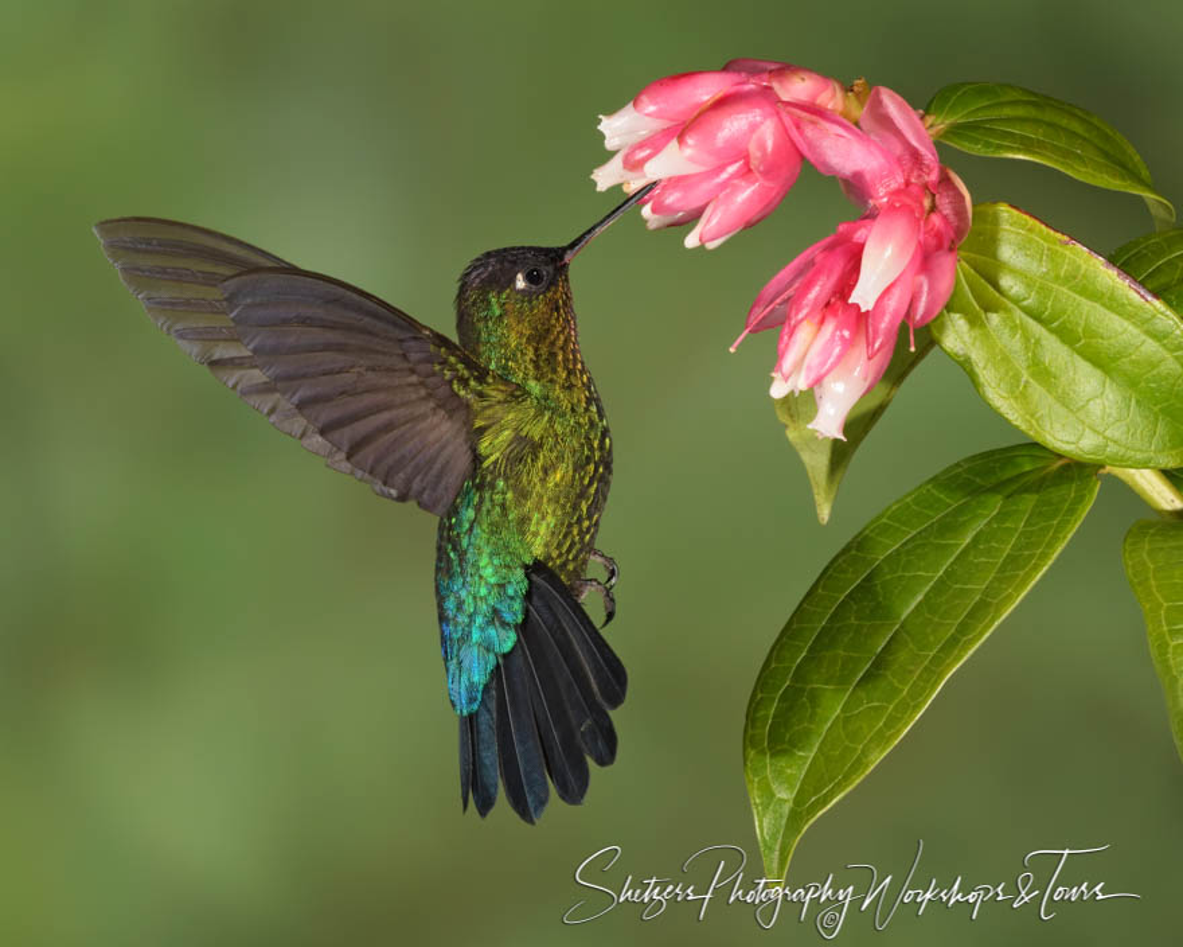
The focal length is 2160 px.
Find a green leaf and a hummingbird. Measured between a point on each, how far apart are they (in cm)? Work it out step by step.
Green leaf: pixel (897, 626), depth ~ 36.2 cm
Hummingbird: pixel (438, 455), depth ~ 35.1 cm
Offset in the image plane ~ 8.1 cm
Depth offset = 36.2 - 35.1 = 1.1 cm
Total distance = sqrt(offset in the image plane**2 + depth offset**2) = sqrt(8.1**2 + 1.1**2) = 8.2 cm
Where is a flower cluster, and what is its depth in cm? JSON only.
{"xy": [760, 166], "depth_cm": 32.2}
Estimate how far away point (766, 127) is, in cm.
32.1
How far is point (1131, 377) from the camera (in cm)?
33.4
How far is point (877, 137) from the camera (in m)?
0.324
